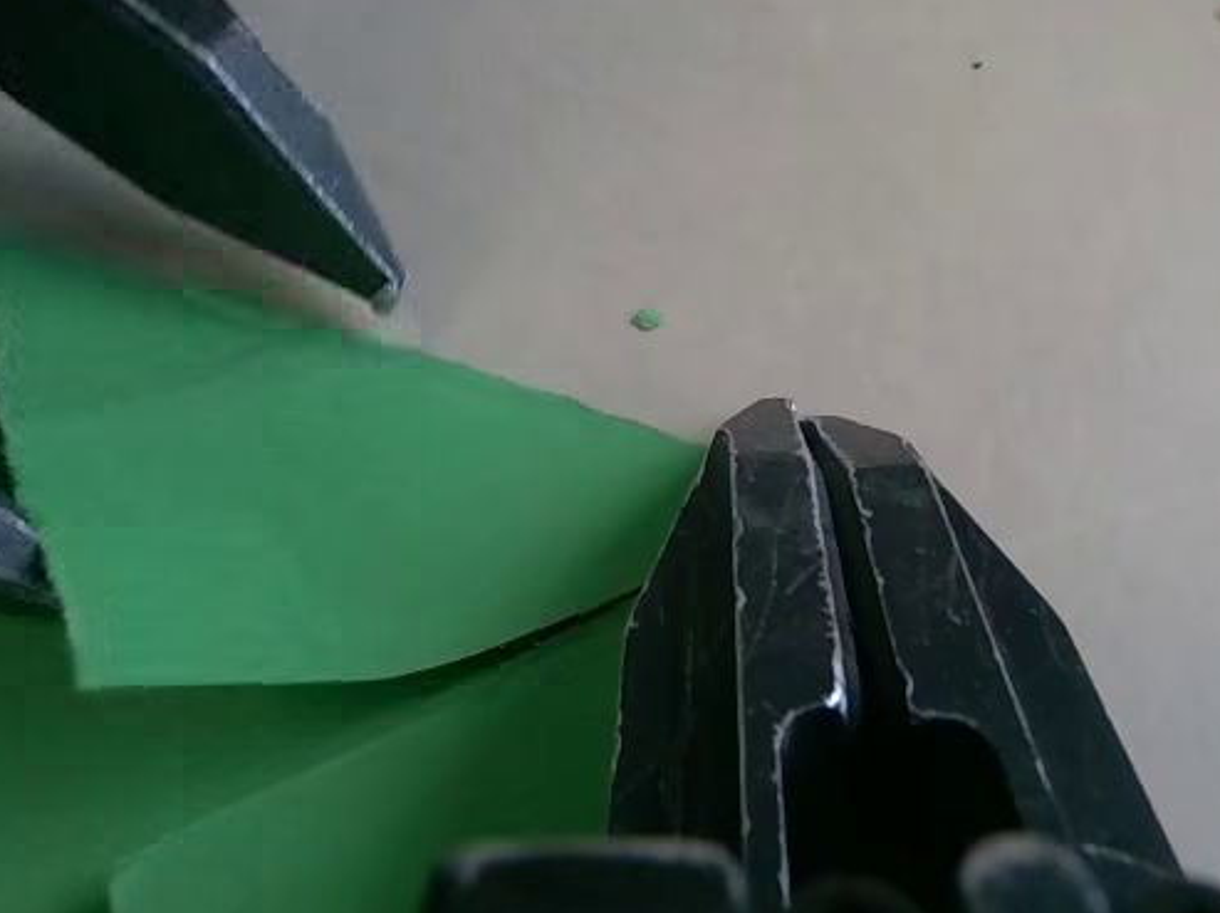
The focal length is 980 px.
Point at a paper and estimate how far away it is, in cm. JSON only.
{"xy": [273, 501], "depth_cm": 9.6}
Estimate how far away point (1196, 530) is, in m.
0.11
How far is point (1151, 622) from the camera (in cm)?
10.4
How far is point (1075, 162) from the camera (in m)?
0.14
